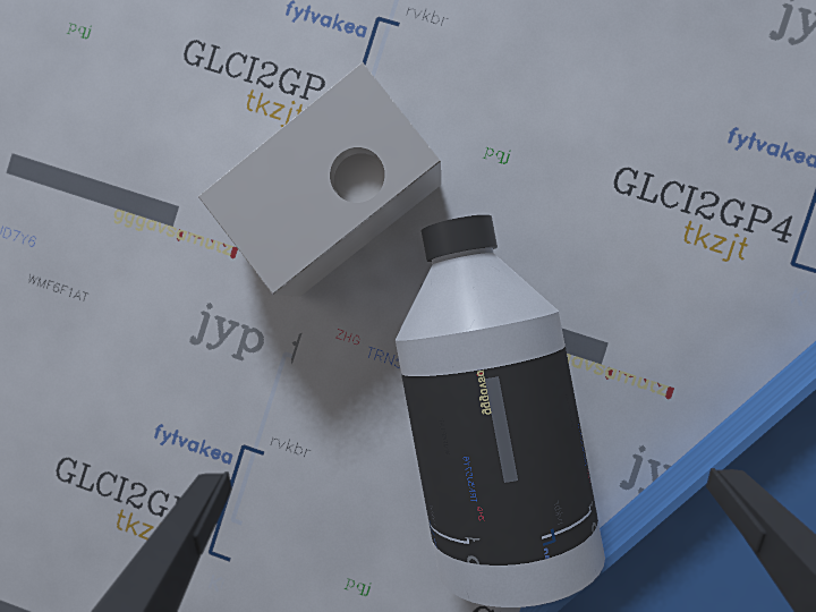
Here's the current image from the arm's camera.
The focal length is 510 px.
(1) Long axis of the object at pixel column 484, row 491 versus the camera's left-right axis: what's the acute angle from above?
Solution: 79°
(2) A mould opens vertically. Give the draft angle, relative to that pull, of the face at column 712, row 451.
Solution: 0°
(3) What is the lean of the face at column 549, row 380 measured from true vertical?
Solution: 52°
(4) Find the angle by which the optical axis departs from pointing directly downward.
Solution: 4°
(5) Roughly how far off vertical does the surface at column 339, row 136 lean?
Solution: 90°
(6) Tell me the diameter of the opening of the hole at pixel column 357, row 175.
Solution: 0.9 inches
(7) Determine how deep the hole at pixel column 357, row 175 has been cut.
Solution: 0.3 inches
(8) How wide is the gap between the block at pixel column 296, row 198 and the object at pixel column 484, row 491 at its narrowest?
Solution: 0.6 inches
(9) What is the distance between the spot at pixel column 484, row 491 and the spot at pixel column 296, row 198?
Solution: 5.3 inches
